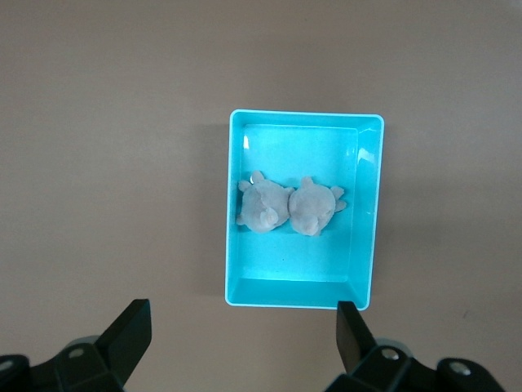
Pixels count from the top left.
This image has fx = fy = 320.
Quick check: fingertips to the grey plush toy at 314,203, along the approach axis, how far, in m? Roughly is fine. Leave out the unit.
0.38

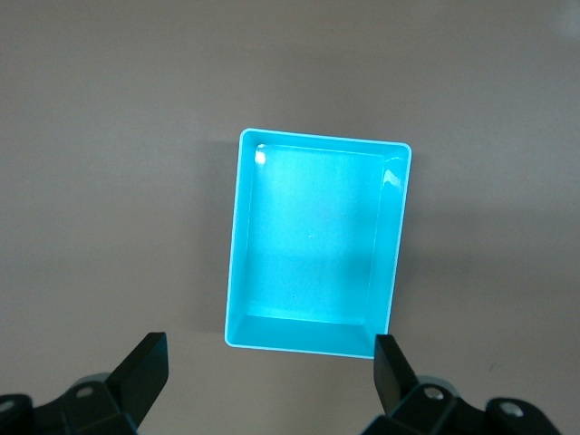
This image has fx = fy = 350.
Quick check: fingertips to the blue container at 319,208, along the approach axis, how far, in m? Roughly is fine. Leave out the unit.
0.44

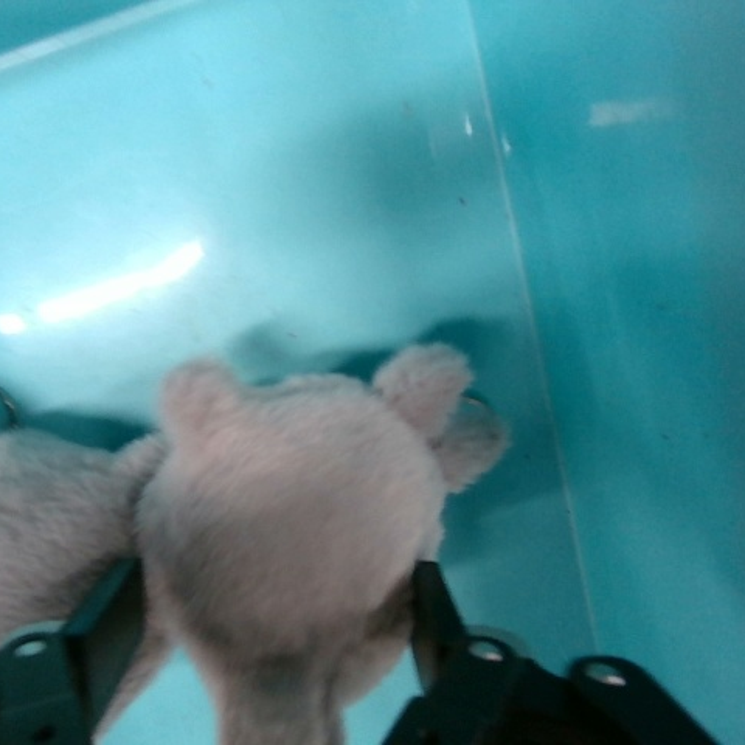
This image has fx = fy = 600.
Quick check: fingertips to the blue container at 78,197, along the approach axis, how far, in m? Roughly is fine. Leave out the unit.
0.03

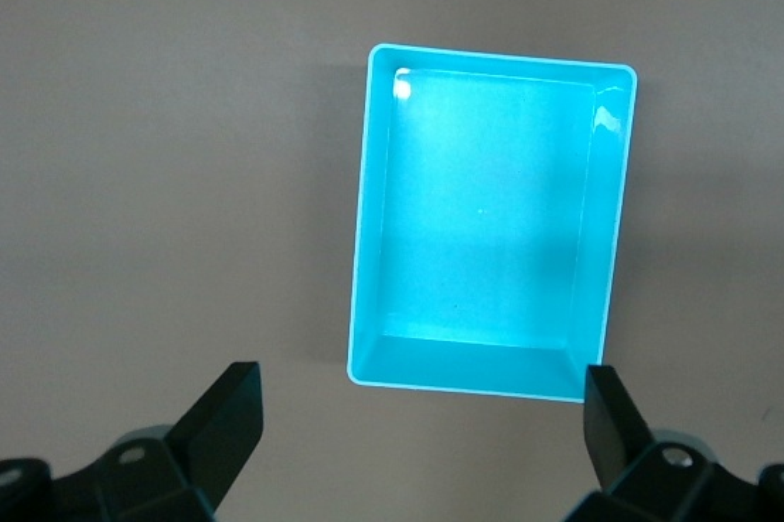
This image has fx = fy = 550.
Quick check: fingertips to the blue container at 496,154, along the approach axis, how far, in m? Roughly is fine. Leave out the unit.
0.44

